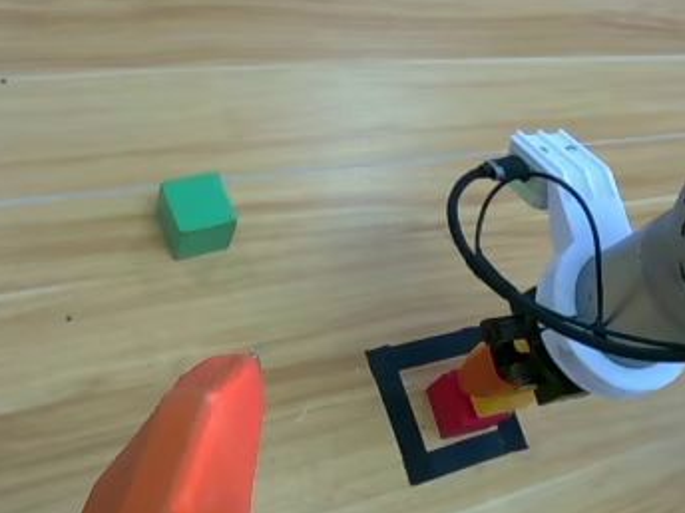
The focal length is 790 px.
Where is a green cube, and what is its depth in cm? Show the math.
Location: (198, 215)
Endpoints: (188, 177), (204, 253)
Size in pixels = √((204 − 188)² + (253 − 177)²) = 78 px
Real size ≈ 5.2 cm
Distance from the camera = focal length × real size / size in pixels = 790 × 5.2 / 78 = 52.7 cm
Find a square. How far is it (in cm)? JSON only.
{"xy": [407, 436], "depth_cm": 55.9}
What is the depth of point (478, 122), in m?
0.700
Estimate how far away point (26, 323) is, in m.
0.489
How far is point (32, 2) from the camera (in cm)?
57.5
